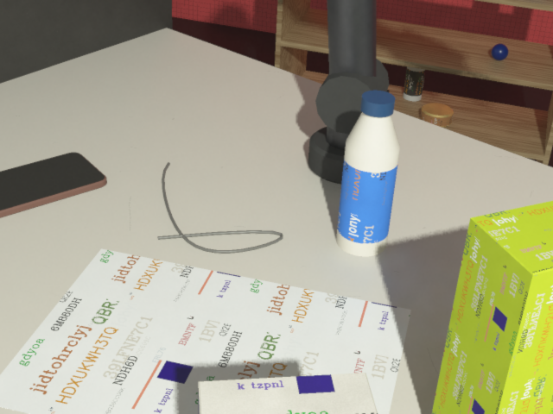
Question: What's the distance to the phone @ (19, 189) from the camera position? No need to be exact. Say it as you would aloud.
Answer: Thirty-five inches

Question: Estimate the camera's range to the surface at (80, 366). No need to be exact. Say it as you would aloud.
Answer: Twenty-seven inches

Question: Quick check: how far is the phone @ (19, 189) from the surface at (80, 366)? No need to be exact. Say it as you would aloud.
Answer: Eleven inches

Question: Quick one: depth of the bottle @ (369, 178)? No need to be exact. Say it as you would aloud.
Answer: Thirty inches

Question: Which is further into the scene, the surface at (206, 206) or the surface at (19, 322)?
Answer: The surface at (206, 206)

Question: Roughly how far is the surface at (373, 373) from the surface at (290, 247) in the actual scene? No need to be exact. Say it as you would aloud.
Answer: Seven inches

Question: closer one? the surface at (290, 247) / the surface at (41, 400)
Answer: The surface at (41, 400)

